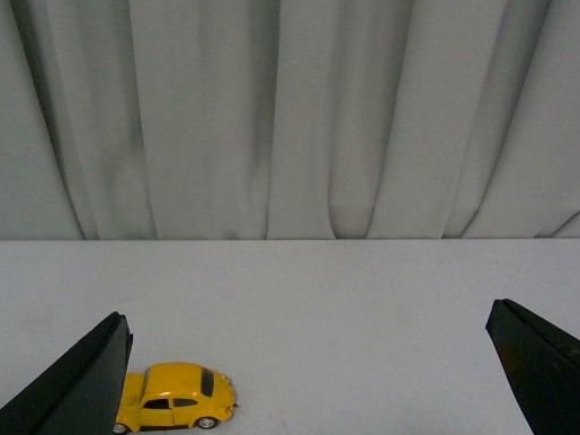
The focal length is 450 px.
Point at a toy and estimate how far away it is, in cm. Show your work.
Position in the image: (172, 397)
Endpoints: (168, 363), (174, 428)
Size in the image = √((174 − 168)² + (428 − 363)²) = 65 px
Physical size ≈ 5.0 cm
Depth = focal length × physical size / size in the image = 450 × 5.0 / 65 = 34.6 cm
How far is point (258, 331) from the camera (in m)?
0.46
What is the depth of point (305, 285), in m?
0.52
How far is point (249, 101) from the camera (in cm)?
47.2
